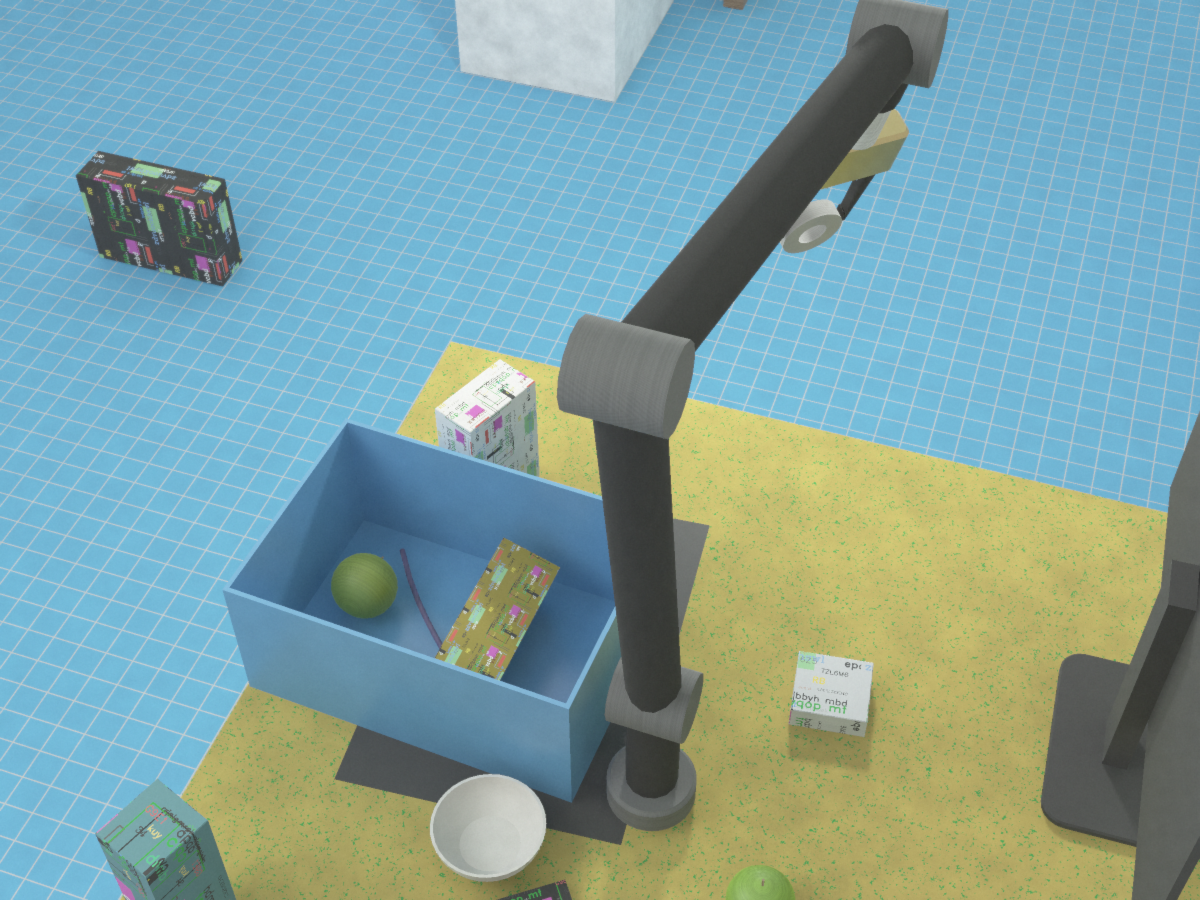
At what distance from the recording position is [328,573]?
185.4 cm

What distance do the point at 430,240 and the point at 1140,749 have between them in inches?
86.16

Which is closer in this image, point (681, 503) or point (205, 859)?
point (205, 859)

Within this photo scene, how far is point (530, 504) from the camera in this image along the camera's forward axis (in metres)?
1.761

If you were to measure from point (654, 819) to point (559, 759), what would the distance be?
0.371 ft

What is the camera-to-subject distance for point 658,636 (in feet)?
4.500

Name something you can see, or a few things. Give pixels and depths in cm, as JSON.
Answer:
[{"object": "box", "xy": [831, 694], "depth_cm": 170.8}]

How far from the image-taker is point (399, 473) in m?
1.815

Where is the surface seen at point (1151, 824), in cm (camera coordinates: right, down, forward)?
(49.9, 33.9, 146.1)

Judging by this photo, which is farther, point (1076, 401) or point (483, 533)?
point (1076, 401)

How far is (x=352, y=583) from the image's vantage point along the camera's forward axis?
5.774 feet

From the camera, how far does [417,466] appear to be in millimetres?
1793

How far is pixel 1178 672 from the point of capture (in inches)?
58.95

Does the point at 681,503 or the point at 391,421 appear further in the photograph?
the point at 391,421

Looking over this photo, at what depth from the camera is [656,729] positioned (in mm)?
1505

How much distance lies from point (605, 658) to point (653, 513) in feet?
1.444

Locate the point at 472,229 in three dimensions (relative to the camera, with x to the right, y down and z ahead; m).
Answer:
(-0.279, -0.483, 3.532)

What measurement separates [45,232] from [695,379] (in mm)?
1479
